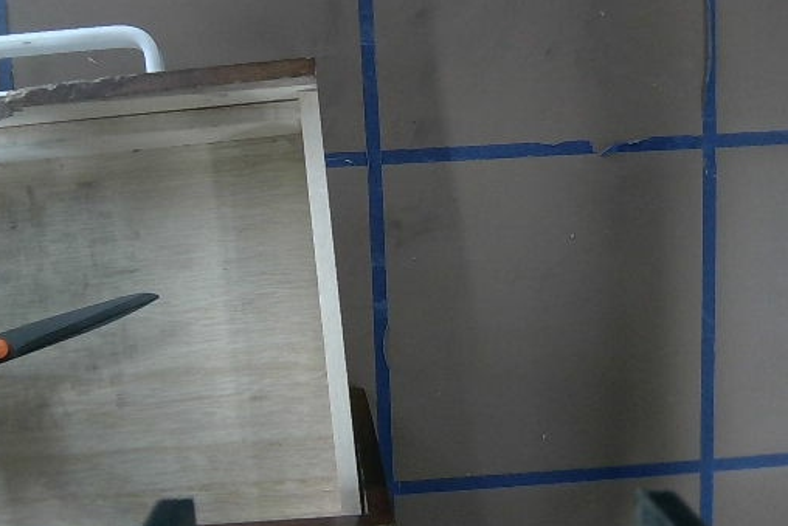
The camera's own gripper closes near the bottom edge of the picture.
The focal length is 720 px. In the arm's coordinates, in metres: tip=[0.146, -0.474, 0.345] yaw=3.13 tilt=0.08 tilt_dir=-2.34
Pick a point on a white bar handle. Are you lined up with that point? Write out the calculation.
White bar handle: pixel (103, 36)
Going straight down, the gripper lands at: (351, 310)
Gap right in the image ~ -0.122 m
Gap up in the image ~ 0.156 m
Image right, in the arm's axes = (cos(yaw), sin(yaw)) = (cos(3.13), sin(3.13)) = (-1.000, 0.012)
Image up, in the arm's axes = (-sin(yaw), cos(yaw)) = (-0.012, -1.000)
Move = gap right * image right + gap up * image up = -0.122 * (-1.000, 0.012) + 0.156 * (-0.012, -1.000) = (0.120, -0.157) m
Goal = tip + move = (0.146, -0.474) + (0.120, -0.157) = (0.266, -0.631) m
Length of the move = sqrt(0.120**2 + (-0.157)**2) = 0.198 m
Lined up (within 0.02 m)? 0.198 >= 0.02, so no
